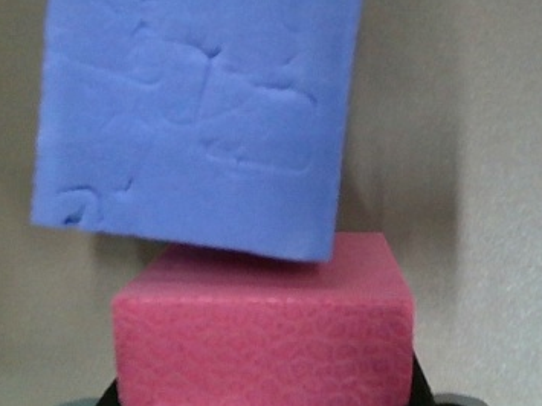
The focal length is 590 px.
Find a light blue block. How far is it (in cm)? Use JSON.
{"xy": [197, 60], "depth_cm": 11.3}
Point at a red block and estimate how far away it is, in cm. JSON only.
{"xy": [266, 370], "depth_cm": 11.1}
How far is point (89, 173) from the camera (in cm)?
11.6
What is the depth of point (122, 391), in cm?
11.3
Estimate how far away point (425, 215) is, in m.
0.171
